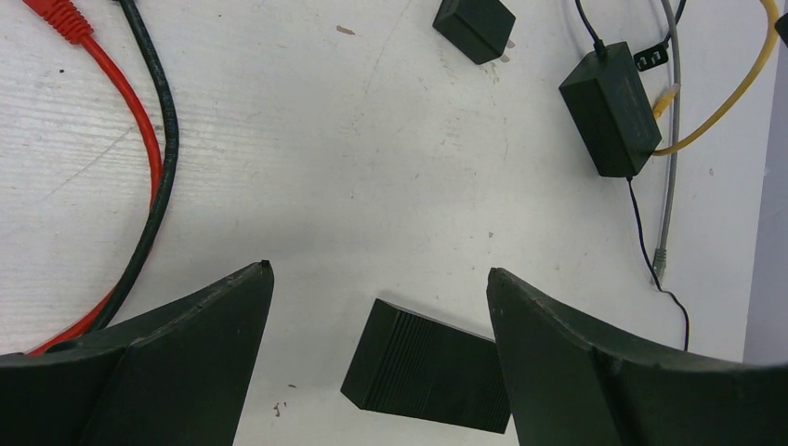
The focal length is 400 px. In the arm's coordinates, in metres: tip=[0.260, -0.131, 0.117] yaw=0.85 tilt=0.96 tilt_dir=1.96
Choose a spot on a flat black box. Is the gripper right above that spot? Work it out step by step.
Flat black box: pixel (422, 373)
Going straight down, the gripper lands at: (288, 246)
Error right in the image ≈ 0.082 m
Error up in the image ≈ -0.088 m
Image right, in the arm's axes = (cos(yaw), sin(yaw)) = (cos(0.85), sin(0.85)) = (0.660, 0.751)
Image up, in the arm's axes = (-sin(yaw), cos(yaw)) = (-0.751, 0.660)
Move = error right × image right + error up × image up = 0.082 × (0.660, 0.751) + (-0.088) × (-0.751, 0.660) = (0.120, 0.004) m
Target = tip + move = (0.260, -0.131) + (0.120, 0.004) = (0.380, -0.127) m
Length of the move = √(0.120² + 0.004²) = 0.120 m
Lined up (within 0.02 m)? 0.120 ≥ 0.02, so no
